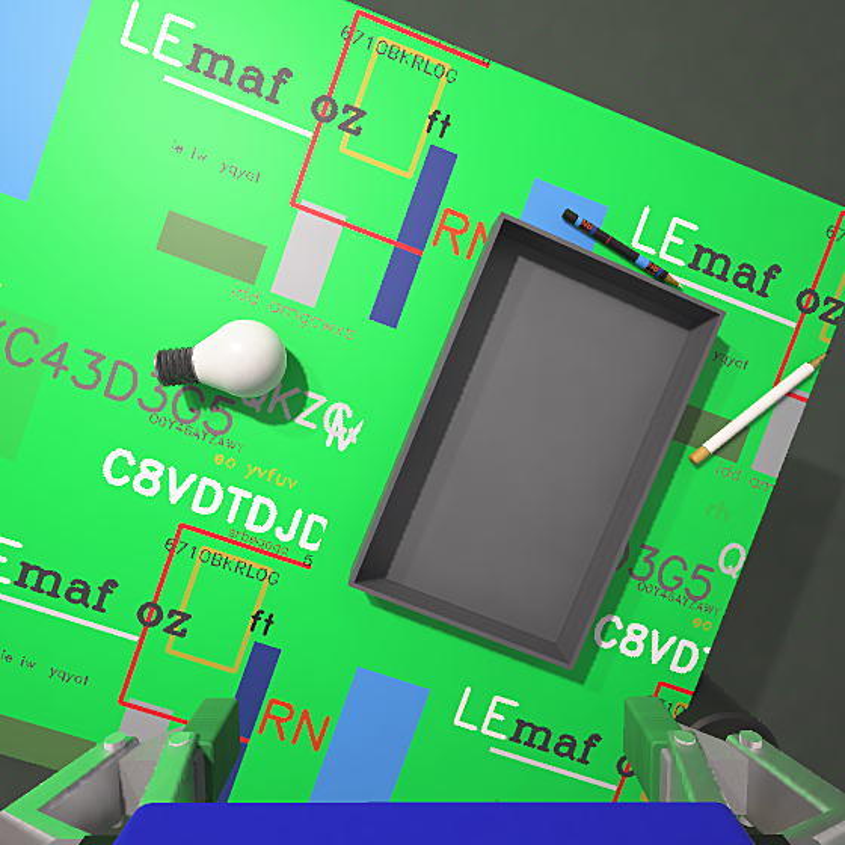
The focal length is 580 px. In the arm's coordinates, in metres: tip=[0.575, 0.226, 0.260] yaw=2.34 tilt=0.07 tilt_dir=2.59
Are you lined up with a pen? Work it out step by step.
Pen: at (619, 246)
Where the gripper would land: (402, 506)
Offset right in the image ≈ 0.159 m
Offset up in the image ≈ 0.189 m
Image right, in the arm's axes = (cos(yaw), sin(yaw)) = (cos(2.34), sin(2.34)) = (-0.696, 0.718)
Image up, in the arm's axes = (-sin(yaw), cos(yaw)) = (-0.718, -0.696)
Move = offset right · image right + offset up · image up = 0.159 · (-0.696, 0.718) + 0.189 · (-0.718, -0.696) = (-0.246, -0.017) m
New position = tip + move = (0.575, 0.226) + (-0.246, -0.017) = (0.329, 0.209) m
Distance to move = √((-0.246)² + (-0.017)²) = 0.247 m
Lined up (within 0.02 m)? 0.247 ≥ 0.02, so no
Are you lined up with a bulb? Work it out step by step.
Bulb: at (227, 361)
Where the gripper would land: (402, 506)
Offset right in the image ≈ -0.111 m
Offset up in the image ≈ 0.105 m
Image right, in the arm's axes = (cos(yaw), sin(yaw)) = (cos(2.34), sin(2.34)) = (-0.696, 0.718)
Image up, in the arm's axes = (-sin(yaw), cos(yaw)) = (-0.718, -0.696)
Move = offset right · image right + offset up · image up = -0.111 · (-0.696, 0.718) + 0.105 · (-0.718, -0.696) = (0.002, -0.153) m
New position = tip + move = (0.575, 0.226) + (0.002, -0.153) = (0.577, 0.073) m
Distance to move = √(0.002² + (-0.153)²) = 0.153 m
Lined up (within 0.02 m)? 0.153 ≥ 0.02, so no
